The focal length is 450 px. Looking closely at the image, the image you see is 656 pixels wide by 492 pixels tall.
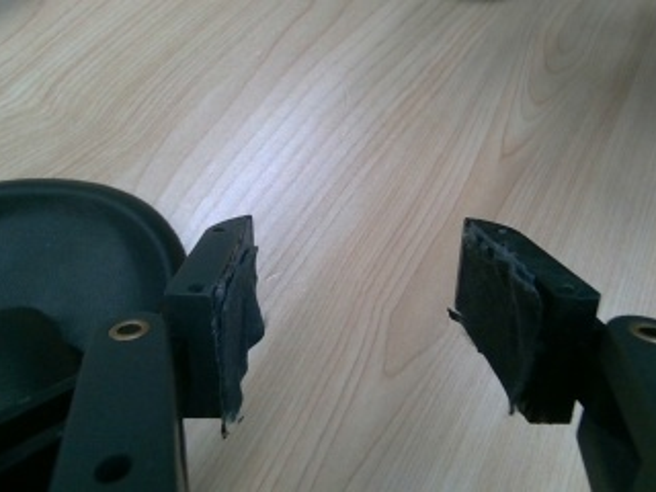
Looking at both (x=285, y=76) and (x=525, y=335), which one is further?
(x=285, y=76)

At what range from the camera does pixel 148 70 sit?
0.646 ft

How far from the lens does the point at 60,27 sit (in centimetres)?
19.5

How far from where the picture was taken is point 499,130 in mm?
232

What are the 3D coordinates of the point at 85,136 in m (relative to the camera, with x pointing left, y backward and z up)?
(0.099, -0.178, 0.045)

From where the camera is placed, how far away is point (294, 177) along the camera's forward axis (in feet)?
0.63

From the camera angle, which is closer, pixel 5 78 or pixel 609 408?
pixel 609 408

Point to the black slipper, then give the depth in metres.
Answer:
[11,247], 0.141 metres

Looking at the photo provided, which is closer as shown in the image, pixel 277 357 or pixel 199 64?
pixel 277 357

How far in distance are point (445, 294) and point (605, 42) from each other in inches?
8.46

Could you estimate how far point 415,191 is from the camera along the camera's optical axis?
0.20m

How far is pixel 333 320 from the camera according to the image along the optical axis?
0.17 metres

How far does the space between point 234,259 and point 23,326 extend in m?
0.07

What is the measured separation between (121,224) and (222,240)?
0.245 feet

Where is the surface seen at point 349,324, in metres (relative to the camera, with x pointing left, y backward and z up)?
(-0.008, -0.174, -0.031)

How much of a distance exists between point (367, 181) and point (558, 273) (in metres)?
0.13

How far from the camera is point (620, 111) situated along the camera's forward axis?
260 mm

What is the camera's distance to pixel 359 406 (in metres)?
0.16
